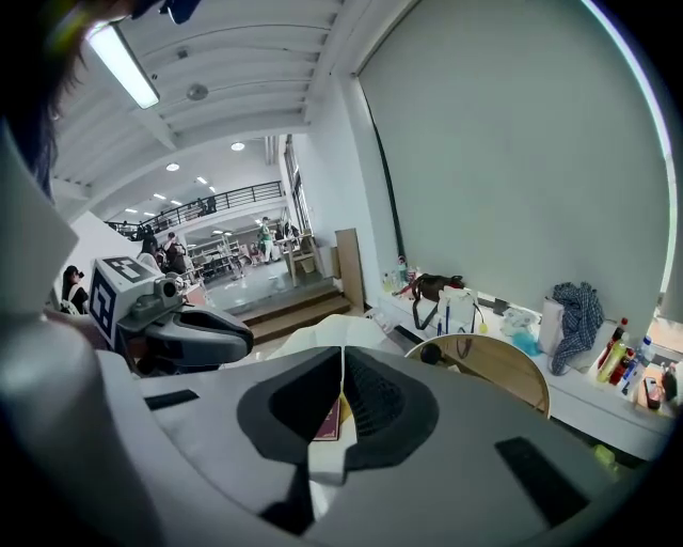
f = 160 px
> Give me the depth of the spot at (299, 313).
It's roughly 195.4 centimetres from the lens.
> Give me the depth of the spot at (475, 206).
It's roughly 71.0 centimetres from the lens.
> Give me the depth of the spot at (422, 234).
It's roughly 116.1 centimetres from the lens.
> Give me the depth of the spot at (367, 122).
It's roughly 116.3 centimetres from the lens.
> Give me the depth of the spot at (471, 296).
It's roughly 73.4 centimetres from the lens.
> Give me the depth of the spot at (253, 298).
It's roughly 232.8 centimetres from the lens.
